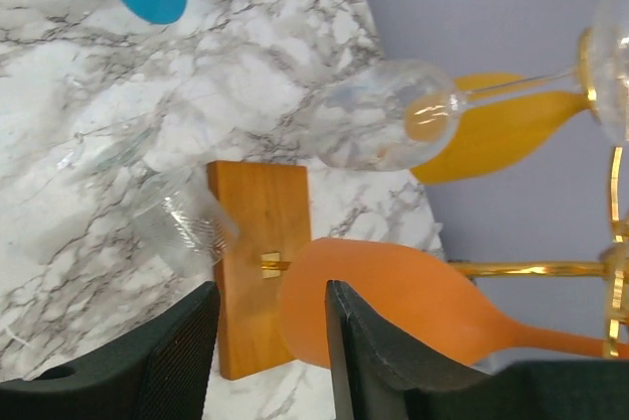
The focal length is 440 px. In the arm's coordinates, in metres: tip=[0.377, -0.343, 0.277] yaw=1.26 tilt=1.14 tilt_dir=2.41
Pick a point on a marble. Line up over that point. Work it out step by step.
Marble: pixel (20, 76)
Spot straight below the gripper: (58, 284)
Offset right in the image ≈ -0.036 m
Offset up in the image ≈ 0.155 m
Image right, in the arm's axes = (cos(yaw), sin(yaw)) = (cos(1.26), sin(1.26)) = (0.306, 0.952)
Image up, in the arm's axes = (-sin(yaw), cos(yaw)) = (-0.952, 0.306)
Move = offset right × image right + offset up × image up = -0.036 × (0.306, 0.952) + 0.155 × (-0.952, 0.306) = (-0.159, 0.013) m
New position = tip + move = (0.377, -0.343) + (-0.159, 0.013) = (0.218, -0.330) m
Distance to move = √((-0.159)² + 0.013²) = 0.160 m
Lined up already (within 0.02 m)? 0.160 ≥ 0.02, so no
